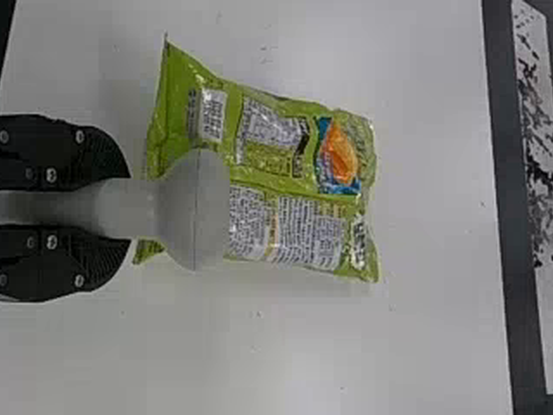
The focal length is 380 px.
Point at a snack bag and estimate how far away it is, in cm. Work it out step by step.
Pixel: (294, 146)
Edges: (252, 259), (283, 98)
Size in pixels = √((283 − 252)² + (259 − 98)²) = 164 px
True size ≈ 13.8 cm
Distance from the camera = focal length × true size / size in pixels = 380 × 13.8 / 164 = 32.0 cm
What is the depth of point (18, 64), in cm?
26.5
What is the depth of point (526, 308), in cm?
184.7
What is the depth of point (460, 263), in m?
0.467
